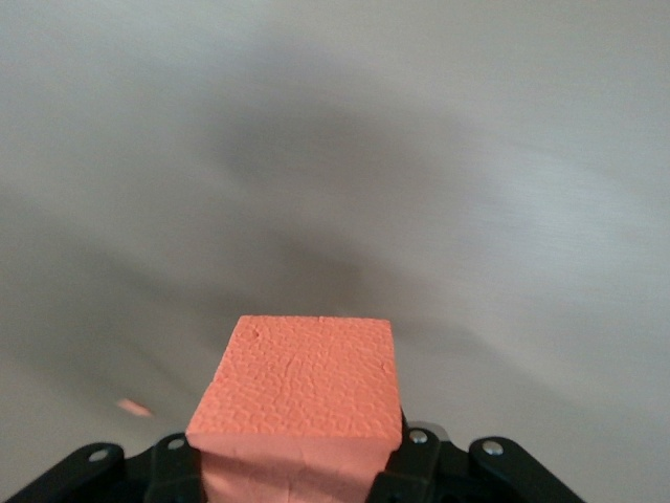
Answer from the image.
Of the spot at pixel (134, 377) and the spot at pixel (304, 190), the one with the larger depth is the spot at pixel (134, 377).
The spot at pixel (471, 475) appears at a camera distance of 4.1 inches.
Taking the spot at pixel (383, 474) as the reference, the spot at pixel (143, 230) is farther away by 5.7 inches.
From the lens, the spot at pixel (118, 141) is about 8.9 inches away.
